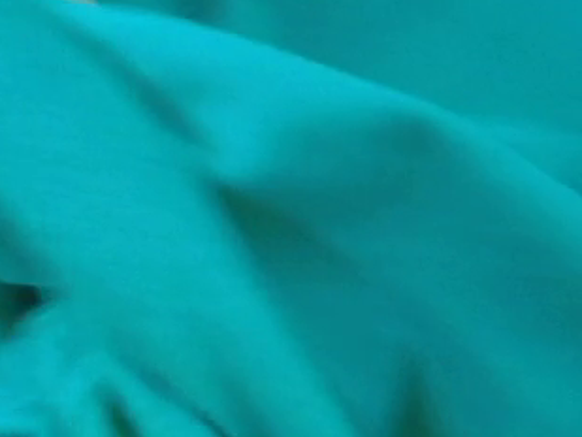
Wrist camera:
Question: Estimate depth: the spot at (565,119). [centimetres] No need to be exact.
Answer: 23

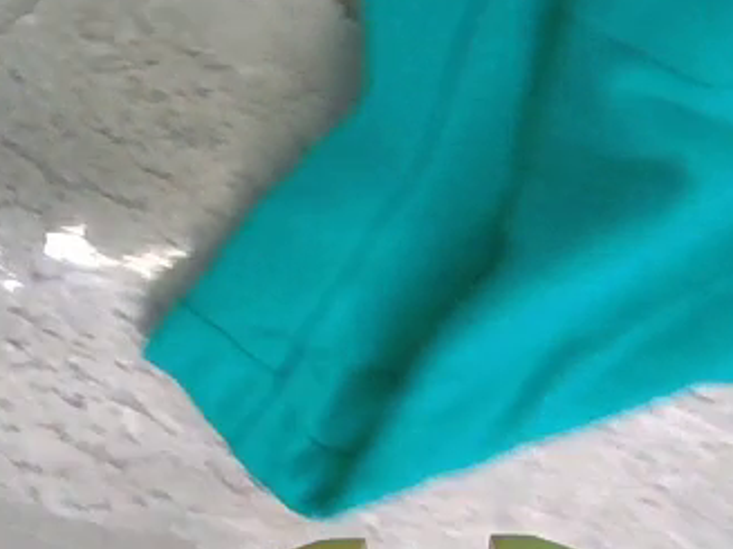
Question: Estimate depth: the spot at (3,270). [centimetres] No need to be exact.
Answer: 12

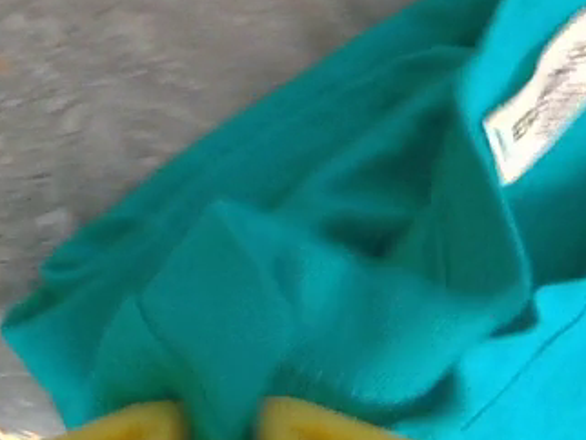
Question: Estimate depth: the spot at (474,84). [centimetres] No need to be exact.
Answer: 15

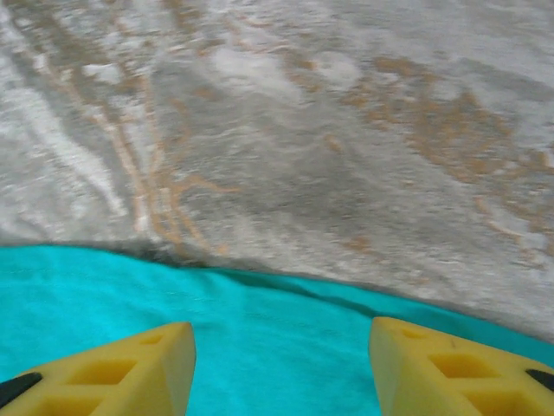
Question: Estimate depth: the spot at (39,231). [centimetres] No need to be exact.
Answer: 15

